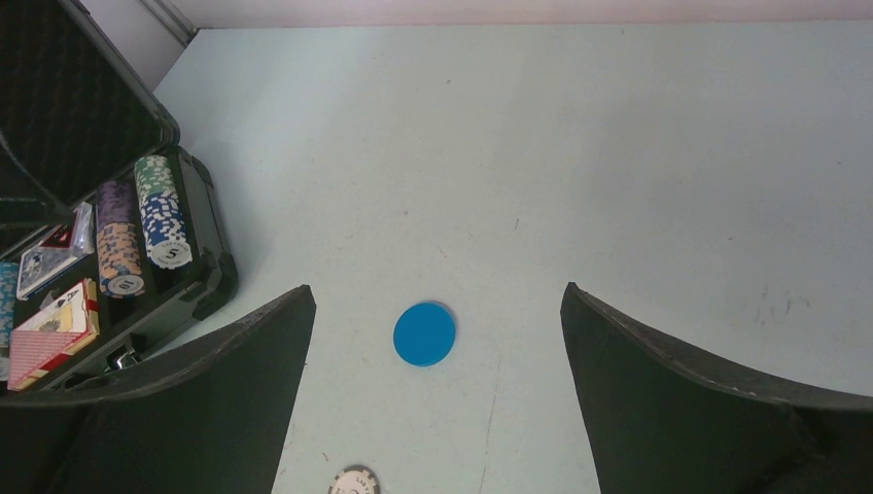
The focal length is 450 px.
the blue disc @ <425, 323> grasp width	50 mm
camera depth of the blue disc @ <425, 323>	352 mm
